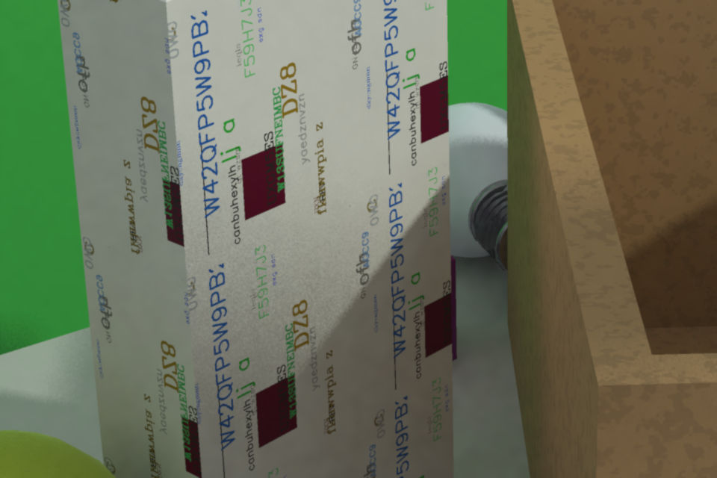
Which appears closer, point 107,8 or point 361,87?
point 107,8

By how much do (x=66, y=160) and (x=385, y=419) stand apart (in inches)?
18.52

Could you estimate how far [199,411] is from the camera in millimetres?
478

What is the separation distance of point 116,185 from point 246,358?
0.05m

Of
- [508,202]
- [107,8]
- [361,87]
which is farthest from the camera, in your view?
[508,202]

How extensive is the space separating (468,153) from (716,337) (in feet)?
0.34

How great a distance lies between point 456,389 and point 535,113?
0.450 ft

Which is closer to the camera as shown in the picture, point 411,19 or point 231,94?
point 231,94

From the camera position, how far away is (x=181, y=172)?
0.45 meters

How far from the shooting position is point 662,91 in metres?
0.62

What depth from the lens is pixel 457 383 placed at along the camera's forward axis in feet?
2.07

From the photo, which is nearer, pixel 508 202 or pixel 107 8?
pixel 107 8

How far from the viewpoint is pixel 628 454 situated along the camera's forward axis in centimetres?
38.7

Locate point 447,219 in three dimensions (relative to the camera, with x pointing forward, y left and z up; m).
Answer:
(0.529, -0.024, 0.005)

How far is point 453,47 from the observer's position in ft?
3.56

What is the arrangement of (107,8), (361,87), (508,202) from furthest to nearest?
1. (508,202)
2. (361,87)
3. (107,8)

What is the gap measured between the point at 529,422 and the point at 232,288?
0.13 m

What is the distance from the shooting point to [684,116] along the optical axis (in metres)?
0.62

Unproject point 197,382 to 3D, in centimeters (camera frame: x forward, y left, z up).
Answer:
(47.5, 3.8, -3.4)

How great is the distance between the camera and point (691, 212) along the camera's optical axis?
25.09 inches

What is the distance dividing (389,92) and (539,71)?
0.195 ft

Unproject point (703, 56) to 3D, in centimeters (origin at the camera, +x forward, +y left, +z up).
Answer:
(61.5, -10.6, 5.6)

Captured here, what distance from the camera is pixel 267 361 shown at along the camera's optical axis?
491 mm
